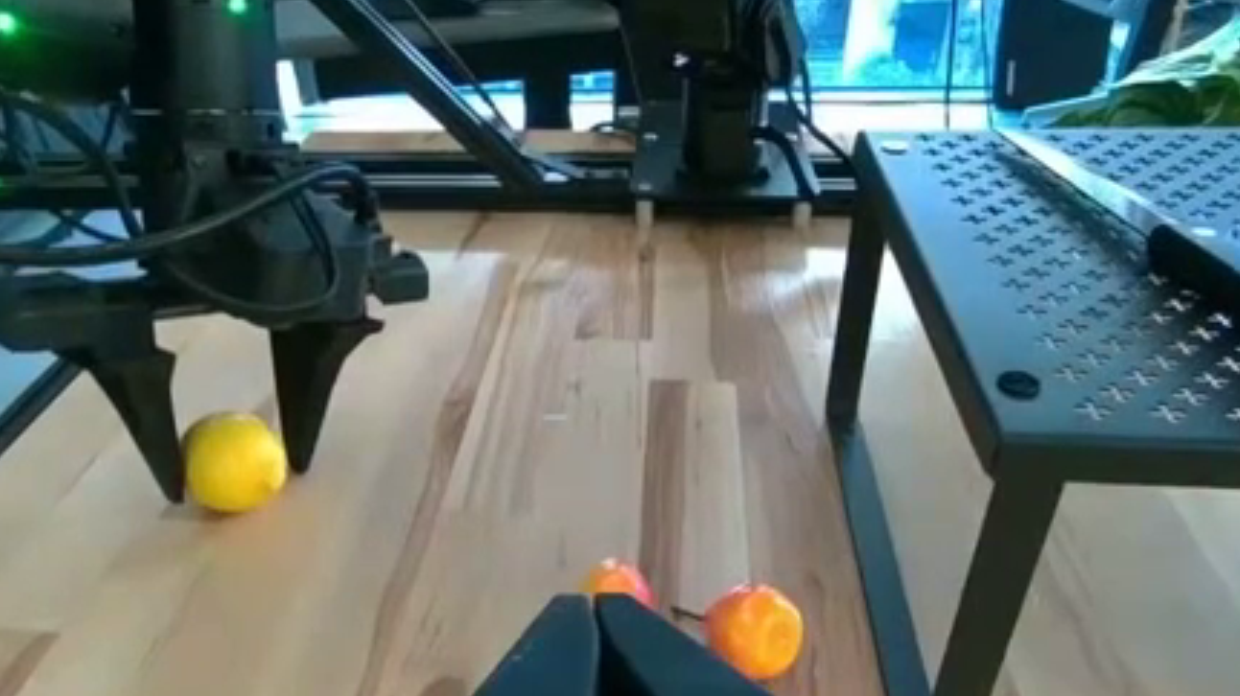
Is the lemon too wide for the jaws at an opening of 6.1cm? no
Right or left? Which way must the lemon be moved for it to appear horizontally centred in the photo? right
